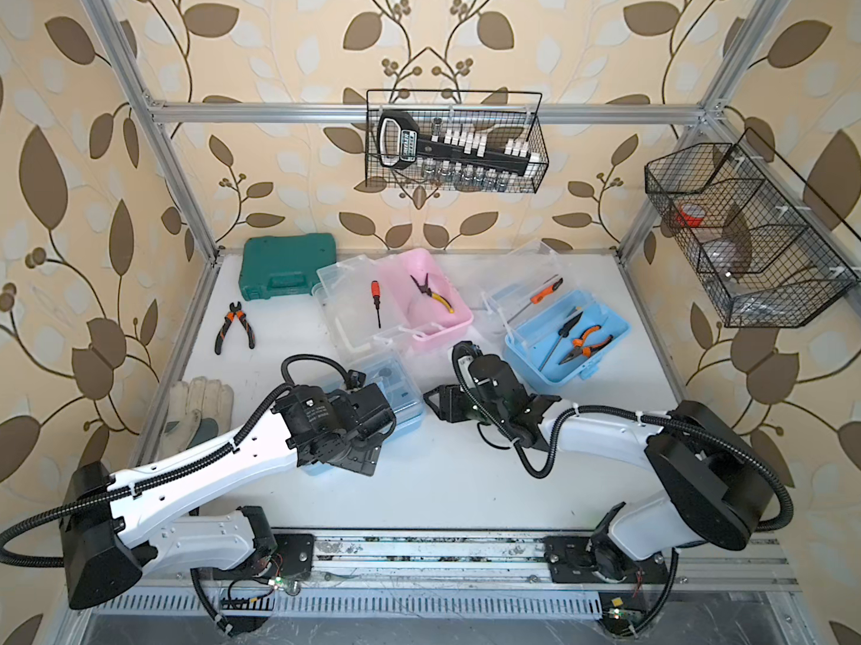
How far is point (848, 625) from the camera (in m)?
0.650
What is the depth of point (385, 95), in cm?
92.1
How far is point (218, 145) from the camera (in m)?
1.010
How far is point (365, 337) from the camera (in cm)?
90.2
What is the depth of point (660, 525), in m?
0.544
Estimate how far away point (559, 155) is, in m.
1.026
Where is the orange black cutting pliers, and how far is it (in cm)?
(236, 311), 108.5 cm
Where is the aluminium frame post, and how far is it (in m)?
(135, 79), 0.875 m
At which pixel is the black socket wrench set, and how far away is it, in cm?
(450, 161), 88.2 cm
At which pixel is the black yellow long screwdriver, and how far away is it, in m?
(564, 332), 1.041 m
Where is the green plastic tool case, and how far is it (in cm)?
(271, 264), 114.4 cm
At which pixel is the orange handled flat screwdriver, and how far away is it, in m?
(546, 292), 1.004 m
